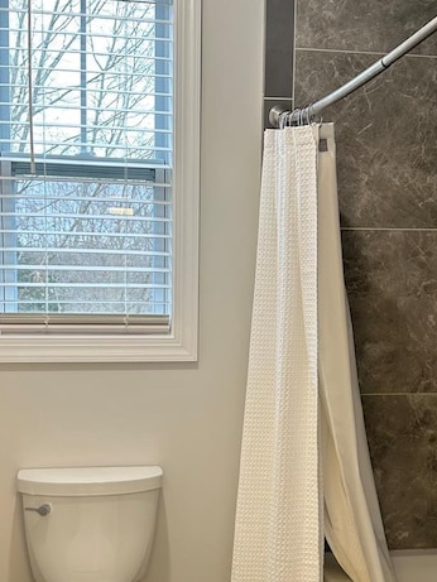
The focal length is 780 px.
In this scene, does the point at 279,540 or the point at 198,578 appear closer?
the point at 279,540

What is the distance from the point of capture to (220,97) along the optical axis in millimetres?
2499

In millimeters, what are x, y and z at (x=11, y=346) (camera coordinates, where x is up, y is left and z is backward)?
(-173, 639, -2388)

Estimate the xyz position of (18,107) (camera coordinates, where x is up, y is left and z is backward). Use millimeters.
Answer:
(552, 609, -2414)

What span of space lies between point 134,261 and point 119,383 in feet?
1.28

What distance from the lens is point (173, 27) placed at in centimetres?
247

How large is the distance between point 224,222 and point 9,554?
1.26 m

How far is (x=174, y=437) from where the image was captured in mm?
2495

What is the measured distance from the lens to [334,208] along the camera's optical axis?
2.19 m

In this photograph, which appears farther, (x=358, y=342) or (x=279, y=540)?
(x=358, y=342)

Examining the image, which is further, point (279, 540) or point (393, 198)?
point (393, 198)

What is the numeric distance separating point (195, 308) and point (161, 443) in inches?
17.8

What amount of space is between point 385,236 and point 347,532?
95cm

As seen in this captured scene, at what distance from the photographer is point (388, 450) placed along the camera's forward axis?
101 inches

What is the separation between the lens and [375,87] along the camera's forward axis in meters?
2.54

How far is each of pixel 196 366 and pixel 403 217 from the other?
825 mm

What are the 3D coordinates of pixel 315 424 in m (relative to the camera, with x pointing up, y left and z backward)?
(-0.37, -0.27, -2.13)

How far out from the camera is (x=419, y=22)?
8.42 ft

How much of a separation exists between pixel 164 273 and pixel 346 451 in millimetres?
808

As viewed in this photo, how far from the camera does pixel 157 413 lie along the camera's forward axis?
248cm

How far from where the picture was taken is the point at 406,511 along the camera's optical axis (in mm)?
2585
